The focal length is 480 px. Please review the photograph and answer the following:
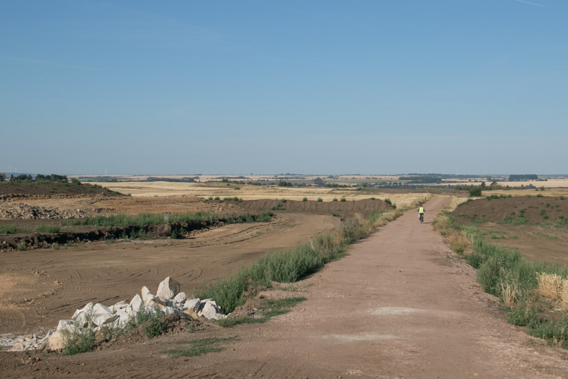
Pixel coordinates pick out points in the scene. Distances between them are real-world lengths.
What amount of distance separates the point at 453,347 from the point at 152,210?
1924 inches

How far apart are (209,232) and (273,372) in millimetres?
29678

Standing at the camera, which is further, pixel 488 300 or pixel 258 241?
pixel 258 241

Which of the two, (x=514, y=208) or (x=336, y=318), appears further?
(x=514, y=208)

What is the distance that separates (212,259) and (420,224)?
1913cm

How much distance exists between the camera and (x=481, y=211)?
55.0 metres

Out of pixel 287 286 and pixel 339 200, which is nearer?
pixel 287 286

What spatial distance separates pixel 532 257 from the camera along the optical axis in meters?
24.6

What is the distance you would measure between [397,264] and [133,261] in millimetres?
11925

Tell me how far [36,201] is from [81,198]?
22.4ft

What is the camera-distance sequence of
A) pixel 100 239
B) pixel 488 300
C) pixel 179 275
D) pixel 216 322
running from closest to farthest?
1. pixel 216 322
2. pixel 488 300
3. pixel 179 275
4. pixel 100 239

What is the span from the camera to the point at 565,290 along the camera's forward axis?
10.8 metres

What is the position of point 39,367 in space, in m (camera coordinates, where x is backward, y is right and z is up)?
(-7.23, -3.60, -2.62)

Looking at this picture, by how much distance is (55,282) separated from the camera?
16.9 metres

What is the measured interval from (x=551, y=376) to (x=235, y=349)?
15.1 ft

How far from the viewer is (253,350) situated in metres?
7.74

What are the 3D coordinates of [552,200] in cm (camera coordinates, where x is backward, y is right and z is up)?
(-5138, 2874, -114)

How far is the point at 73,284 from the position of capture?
16.9m

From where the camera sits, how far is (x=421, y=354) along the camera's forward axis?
7.48 meters

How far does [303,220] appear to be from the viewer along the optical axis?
1871 inches

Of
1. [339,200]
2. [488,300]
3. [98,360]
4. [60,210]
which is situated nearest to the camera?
[98,360]

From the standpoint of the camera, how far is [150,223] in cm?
3512

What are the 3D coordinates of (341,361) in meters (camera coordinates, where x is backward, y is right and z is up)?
(-7.12, 0.84, -2.53)
